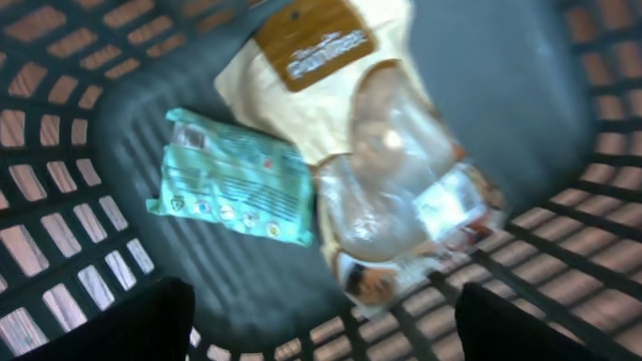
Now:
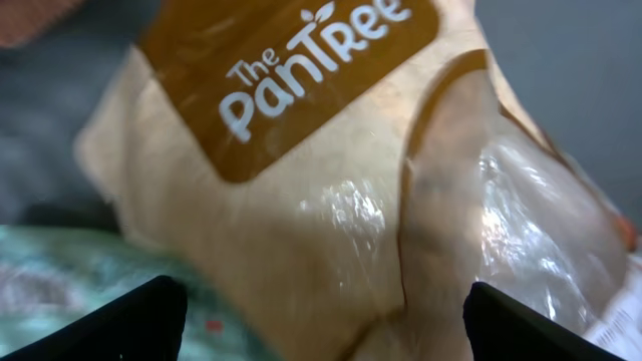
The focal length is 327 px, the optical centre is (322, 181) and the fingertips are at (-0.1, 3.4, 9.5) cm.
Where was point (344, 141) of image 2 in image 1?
[333, 83]
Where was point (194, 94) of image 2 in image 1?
[278, 59]
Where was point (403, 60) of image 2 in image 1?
[360, 57]
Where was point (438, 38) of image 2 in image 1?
[376, 51]
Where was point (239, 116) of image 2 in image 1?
[297, 69]
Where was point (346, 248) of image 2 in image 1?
[331, 123]
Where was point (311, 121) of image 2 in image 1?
[323, 73]
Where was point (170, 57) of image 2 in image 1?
[268, 44]
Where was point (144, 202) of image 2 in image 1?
[253, 98]
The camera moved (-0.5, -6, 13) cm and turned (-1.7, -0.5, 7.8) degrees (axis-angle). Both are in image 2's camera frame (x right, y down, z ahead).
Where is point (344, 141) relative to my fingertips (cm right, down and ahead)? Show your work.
In image 1: (333, 83)
Lens distortion: small
With the camera's turn undone = (333, 83) rotated by (1.7, 0.5, -7.8) degrees = (322, 72)
Shift in y = 72 - 141 = -69 px
Pixels from centre = 72 - 181 = -109 px
Depth = (focal length * move down - pixels from centre * move ahead) / shift = (327 * (-6) - (-109) * 13) / (-69) = (-1962 - (-1417)) / (-69) = -545 / (-69) = 7.9 cm
Right of the camera = (x - centre x) * depth / focal length = (344 - 322) * 7.9 / 327 = 0.5 cm
Down from the camera = (y - centre y) * depth / focal length = (141 - 181) * 7.9 / 327 = -1.0 cm
From the fingertips = (right, down, depth) - fingertips = (0.5, -1.0, 7.9) - (-0.1, 3.4, 9.5) = (0.6, -4.4, -1.6) cm
Between the fingers? no
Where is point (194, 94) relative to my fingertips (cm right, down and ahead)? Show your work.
In image 1: (278, 59)
Lens distortion: small
With the camera's turn undone = (278, 59) rotated by (1.7, 0.5, -7.8) degrees = (263, 55)
Shift in x = 263 - 194 = 69 px
Pixels from centre = 263 - 322 = -59 px
Depth = (focal length * move right - pixels from centre * move ahead) / shift = (327 * (-0.5) - (-59) * 13) / 69 = (-163.5 - (-767)) / 69 = 603.5 / 69 = 8.7 cm
Right of the camera = (x - centre x) * depth / focal length = (194 - 322) * 8.7 / 327 = -3.4 cm
Down from the camera = (y - centre y) * depth / focal length = (94 - 181) * 8.7 / 327 = -2.3 cm
From the fingertips = (right, down, depth) - fingertips = (-3.4, -2.3, 8.7) - (-0.1, 3.4, 9.5) = (-3.3, -5.7, -0.8) cm
Between the fingers? no
